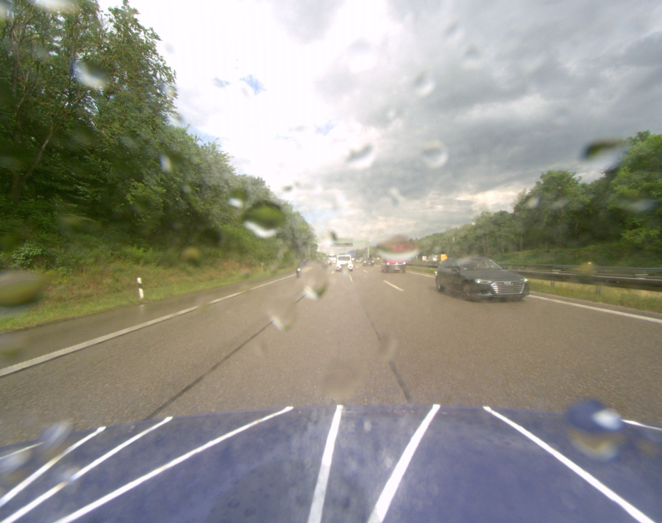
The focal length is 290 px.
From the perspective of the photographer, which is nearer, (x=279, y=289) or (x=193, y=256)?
(x=279, y=289)

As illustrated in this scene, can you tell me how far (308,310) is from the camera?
367 inches

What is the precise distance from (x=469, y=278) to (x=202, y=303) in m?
10.3

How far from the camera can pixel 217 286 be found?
64.7ft

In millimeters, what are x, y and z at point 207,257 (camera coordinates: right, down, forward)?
(-11824, -407, 27897)

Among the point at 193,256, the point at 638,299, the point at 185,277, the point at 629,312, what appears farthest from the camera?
the point at 193,256

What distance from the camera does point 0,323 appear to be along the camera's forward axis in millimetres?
9207

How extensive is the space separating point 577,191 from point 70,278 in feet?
233

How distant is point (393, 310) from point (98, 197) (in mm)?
19519

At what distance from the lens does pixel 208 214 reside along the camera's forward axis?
2948 cm

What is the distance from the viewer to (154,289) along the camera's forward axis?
17198 mm

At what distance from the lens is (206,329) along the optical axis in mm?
7194

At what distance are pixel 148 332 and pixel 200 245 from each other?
25.5 metres

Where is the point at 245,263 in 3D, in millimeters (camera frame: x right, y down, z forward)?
(-10154, 243, 34337)

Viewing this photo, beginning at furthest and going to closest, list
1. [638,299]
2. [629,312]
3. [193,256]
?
[193,256] > [638,299] > [629,312]

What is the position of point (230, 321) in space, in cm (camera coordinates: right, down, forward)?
(-279, 167, 803)

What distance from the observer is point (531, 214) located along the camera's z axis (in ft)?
213

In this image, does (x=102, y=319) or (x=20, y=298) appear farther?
(x=20, y=298)

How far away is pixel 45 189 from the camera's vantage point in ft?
54.6

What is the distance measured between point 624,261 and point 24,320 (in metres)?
49.1

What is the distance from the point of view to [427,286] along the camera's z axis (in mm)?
14937

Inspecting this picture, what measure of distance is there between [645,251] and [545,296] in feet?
109

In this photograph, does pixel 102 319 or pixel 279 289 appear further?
pixel 279 289
